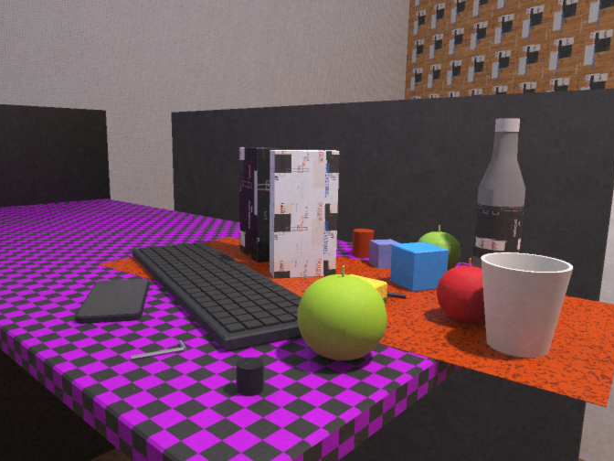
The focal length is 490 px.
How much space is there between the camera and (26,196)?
1442 mm

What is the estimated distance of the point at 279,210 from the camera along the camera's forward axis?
2.294 ft

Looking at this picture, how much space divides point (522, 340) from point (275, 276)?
35.3 centimetres

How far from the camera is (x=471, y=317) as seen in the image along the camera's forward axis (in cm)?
53.8

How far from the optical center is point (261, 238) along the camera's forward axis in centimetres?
80.2

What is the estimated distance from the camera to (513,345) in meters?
0.47

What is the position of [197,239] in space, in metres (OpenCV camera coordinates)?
(-0.224, 0.018, 0.993)

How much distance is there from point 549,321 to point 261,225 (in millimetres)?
459

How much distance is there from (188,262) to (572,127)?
0.76m

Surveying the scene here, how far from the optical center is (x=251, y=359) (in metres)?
0.40

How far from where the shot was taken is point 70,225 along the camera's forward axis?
1121 mm

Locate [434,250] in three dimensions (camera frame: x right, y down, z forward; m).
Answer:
(0.172, 0.027, 0.672)

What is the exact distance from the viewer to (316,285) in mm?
446

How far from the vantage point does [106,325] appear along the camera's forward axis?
20.61 inches

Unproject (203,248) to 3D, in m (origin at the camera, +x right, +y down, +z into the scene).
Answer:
(-0.177, 0.030, 0.829)

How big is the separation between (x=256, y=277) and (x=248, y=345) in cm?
19.1

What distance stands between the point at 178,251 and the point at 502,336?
1.710 ft

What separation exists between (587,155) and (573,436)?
572mm
